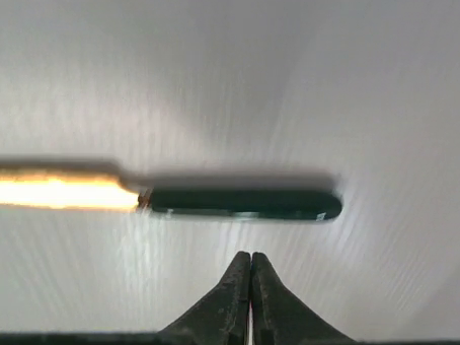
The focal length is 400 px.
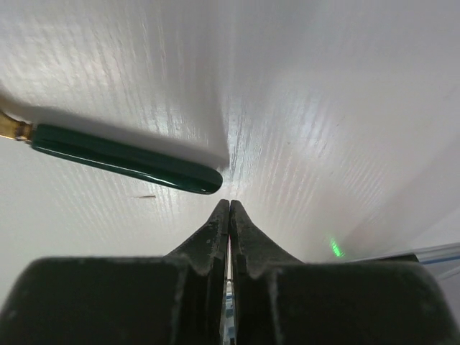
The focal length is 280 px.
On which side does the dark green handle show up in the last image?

left

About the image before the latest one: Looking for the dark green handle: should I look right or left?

right

